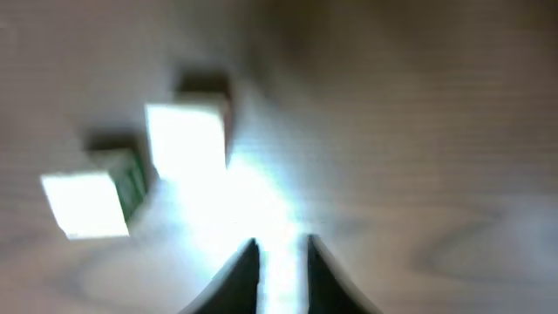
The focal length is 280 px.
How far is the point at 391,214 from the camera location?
0.567 feet

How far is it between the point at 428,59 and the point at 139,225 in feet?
0.60

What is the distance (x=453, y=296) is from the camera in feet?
0.66

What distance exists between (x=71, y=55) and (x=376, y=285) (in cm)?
22.3

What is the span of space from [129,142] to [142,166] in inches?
0.57

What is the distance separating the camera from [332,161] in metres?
0.16

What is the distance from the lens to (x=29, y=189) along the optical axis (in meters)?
0.16

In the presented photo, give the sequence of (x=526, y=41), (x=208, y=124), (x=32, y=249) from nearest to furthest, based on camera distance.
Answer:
(x=208, y=124) < (x=526, y=41) < (x=32, y=249)

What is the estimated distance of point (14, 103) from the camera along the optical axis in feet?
0.46

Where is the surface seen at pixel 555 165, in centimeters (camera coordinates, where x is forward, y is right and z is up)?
(16.6, 16.5, -0.6)

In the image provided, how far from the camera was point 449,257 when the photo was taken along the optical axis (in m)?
0.19

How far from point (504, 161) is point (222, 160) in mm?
161

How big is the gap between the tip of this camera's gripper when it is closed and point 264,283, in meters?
0.10

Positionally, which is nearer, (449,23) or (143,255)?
(449,23)

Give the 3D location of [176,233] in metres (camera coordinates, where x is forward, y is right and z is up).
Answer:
(0.171, -0.061, -0.047)

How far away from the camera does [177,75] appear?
0.455ft

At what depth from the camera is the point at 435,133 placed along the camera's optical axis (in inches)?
6.12

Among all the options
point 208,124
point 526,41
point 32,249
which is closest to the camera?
point 208,124

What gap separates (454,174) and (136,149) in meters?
0.18

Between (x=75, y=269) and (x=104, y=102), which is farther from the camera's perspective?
(x=75, y=269)

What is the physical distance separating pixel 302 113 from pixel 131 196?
0.319ft

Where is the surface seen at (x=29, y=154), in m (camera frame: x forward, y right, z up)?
(0.150, -0.132, 0.001)

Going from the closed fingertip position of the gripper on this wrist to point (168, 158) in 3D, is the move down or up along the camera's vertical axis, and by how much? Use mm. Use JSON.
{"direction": "up", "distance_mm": 34}

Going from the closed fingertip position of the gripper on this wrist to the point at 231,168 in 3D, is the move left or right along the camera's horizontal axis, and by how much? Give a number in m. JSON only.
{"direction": "left", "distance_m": 0.025}

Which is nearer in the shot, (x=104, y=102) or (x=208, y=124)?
(x=208, y=124)

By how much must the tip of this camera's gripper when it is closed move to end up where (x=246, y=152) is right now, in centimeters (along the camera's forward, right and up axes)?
(6.0, -1.6, 3.7)

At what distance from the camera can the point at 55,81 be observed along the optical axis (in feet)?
0.45
